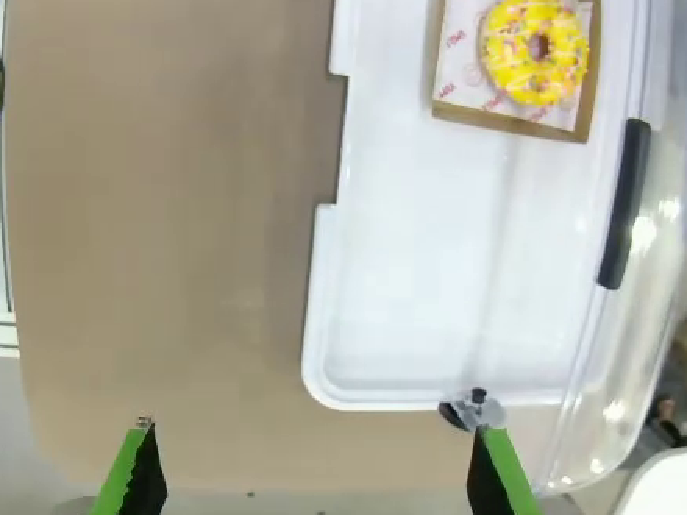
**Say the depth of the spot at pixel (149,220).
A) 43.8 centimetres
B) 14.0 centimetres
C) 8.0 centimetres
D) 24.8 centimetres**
A) 43.8 centimetres

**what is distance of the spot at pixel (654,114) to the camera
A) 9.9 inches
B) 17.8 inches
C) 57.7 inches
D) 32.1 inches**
B) 17.8 inches

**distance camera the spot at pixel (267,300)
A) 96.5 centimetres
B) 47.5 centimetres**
B) 47.5 centimetres

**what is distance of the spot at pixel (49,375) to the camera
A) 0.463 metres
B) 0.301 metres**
A) 0.463 metres

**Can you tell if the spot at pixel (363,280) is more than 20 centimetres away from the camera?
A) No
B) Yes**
B) Yes

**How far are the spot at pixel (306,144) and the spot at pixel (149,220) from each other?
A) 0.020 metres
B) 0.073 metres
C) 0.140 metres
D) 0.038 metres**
C) 0.140 metres

